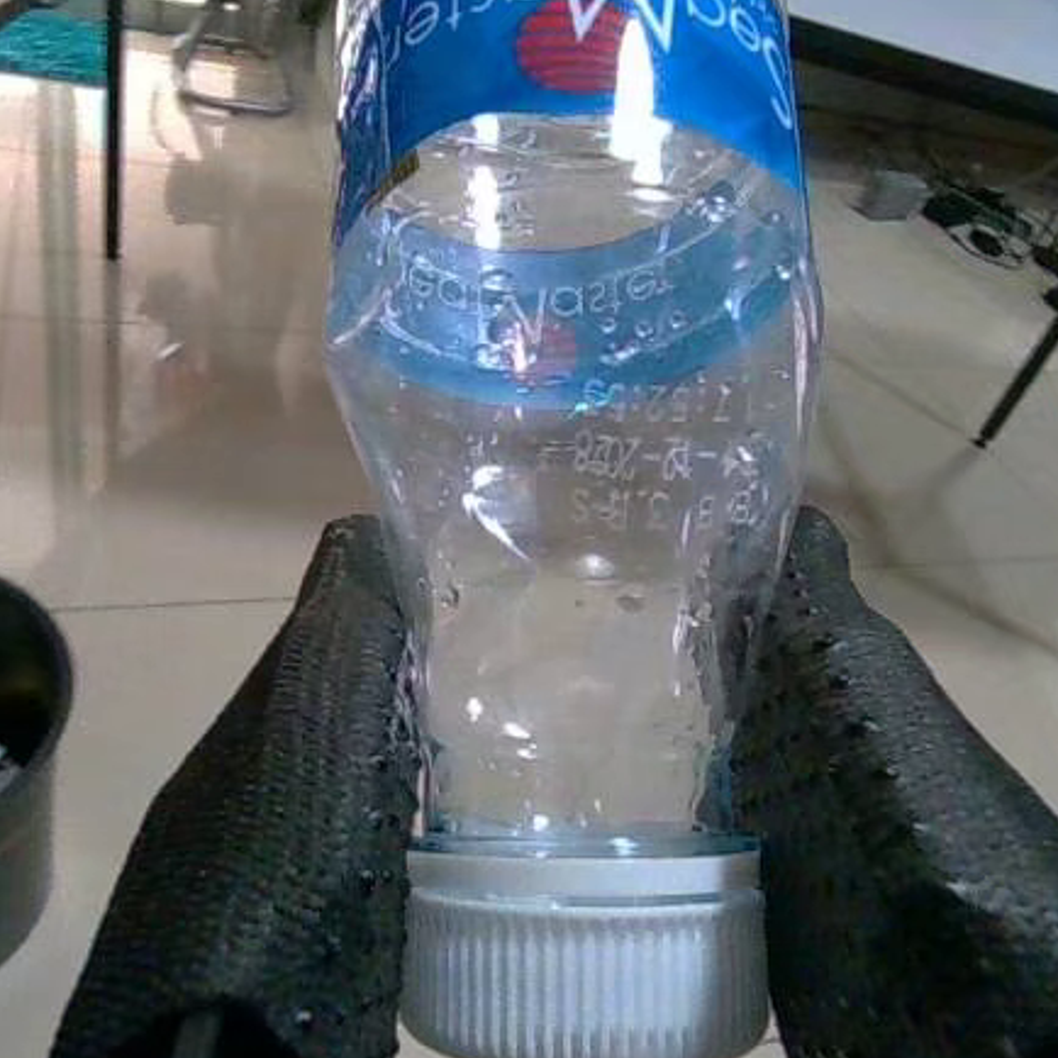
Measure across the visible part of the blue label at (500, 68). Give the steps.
Real size ≈ 4.1 cm
Edge pixels: (346, 87), (782, 36)
Apparent size = √((782 - 346)² + (87 - 36)²) = 439 px
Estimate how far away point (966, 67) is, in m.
0.766
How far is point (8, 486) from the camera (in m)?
1.075
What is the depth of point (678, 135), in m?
0.082
